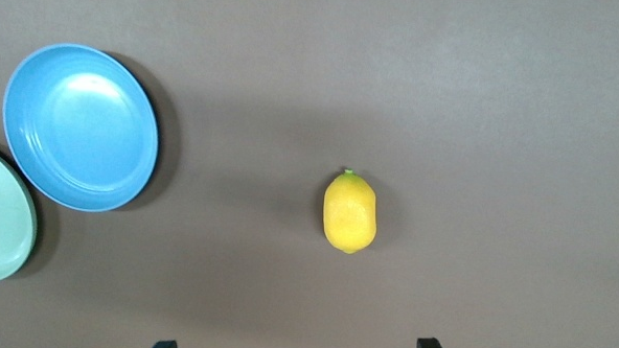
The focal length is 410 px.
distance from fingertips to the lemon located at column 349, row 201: 0.26 metres
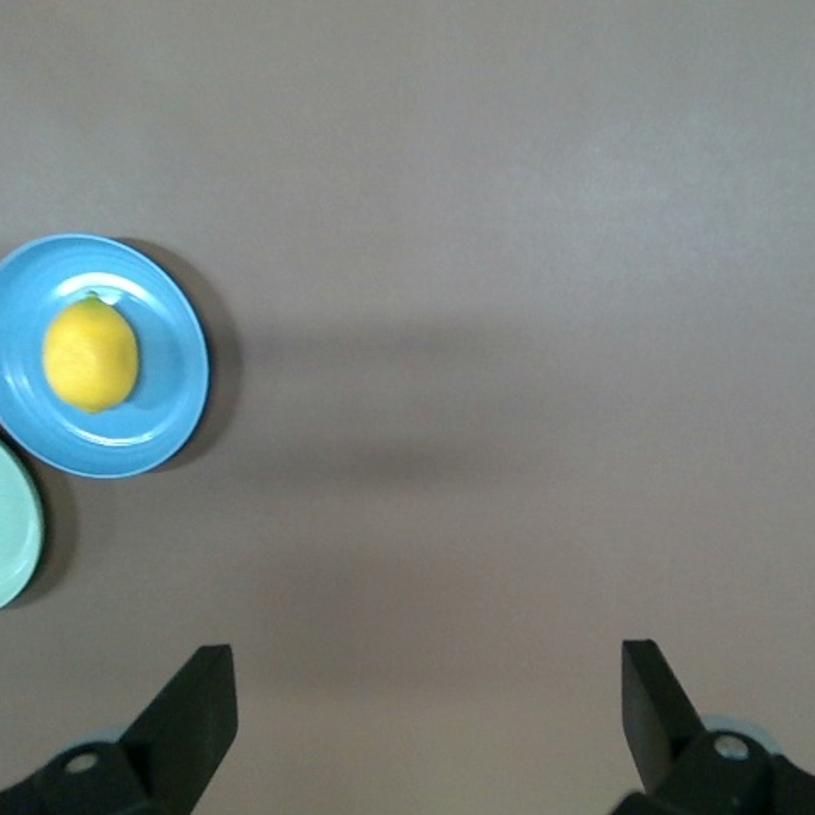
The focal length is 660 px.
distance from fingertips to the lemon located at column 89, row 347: 0.43 metres
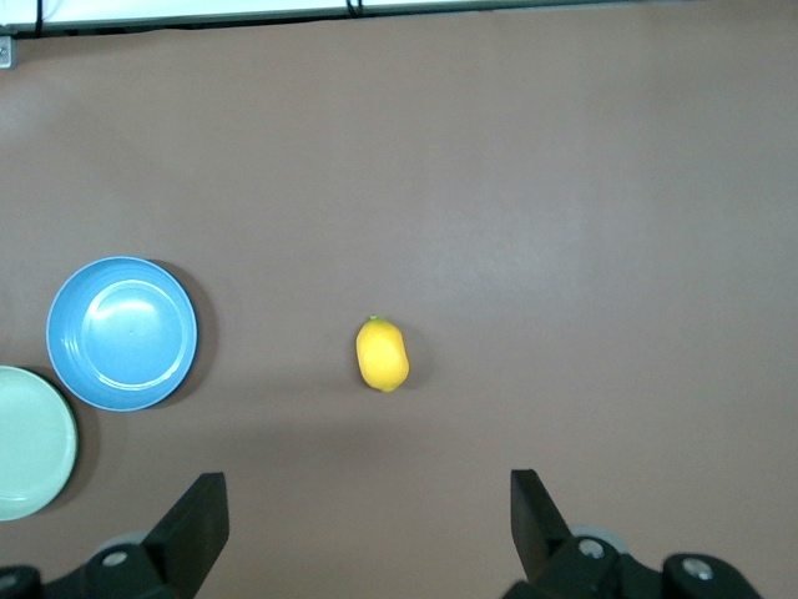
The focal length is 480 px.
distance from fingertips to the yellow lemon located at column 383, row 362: 0.39 metres
